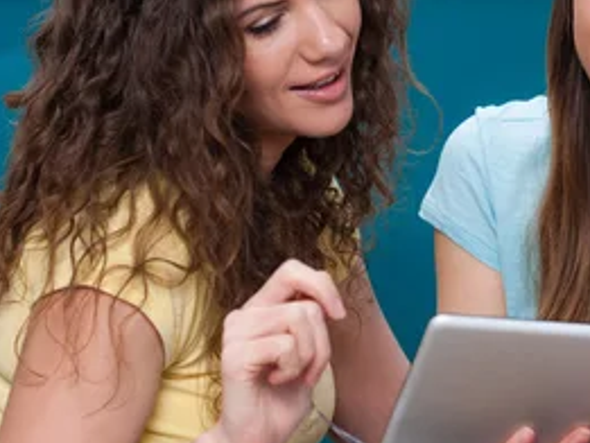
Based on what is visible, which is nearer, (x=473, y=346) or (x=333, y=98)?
(x=473, y=346)

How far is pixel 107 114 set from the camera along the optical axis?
174 cm

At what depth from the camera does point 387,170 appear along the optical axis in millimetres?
2044

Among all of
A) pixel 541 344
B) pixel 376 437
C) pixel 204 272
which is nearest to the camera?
pixel 541 344

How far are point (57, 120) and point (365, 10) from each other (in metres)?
0.38

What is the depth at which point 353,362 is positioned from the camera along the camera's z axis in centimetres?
201

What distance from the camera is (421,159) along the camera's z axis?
2864 millimetres

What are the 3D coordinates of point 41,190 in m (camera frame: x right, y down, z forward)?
(-0.23, -0.03, 1.71)

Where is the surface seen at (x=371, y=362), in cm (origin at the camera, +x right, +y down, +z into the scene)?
(8, 15, 202)

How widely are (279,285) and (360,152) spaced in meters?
0.58

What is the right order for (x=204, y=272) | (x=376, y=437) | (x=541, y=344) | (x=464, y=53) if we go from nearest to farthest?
(x=541, y=344) → (x=204, y=272) → (x=376, y=437) → (x=464, y=53)

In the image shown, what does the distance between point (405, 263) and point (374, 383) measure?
829 mm

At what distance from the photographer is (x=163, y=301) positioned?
1.65 metres

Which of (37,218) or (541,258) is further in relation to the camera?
(541,258)

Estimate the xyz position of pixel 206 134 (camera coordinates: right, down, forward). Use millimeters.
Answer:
(-81, -80, 1719)

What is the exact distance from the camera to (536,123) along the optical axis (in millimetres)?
2158

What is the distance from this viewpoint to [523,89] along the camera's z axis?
2905 millimetres

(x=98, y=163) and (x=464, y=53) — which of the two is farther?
(x=464, y=53)

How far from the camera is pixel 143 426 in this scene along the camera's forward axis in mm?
1652

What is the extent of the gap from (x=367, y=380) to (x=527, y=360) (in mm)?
630

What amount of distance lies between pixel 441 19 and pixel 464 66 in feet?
0.27

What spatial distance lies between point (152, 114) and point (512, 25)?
1.25 metres

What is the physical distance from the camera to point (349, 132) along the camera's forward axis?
198 cm
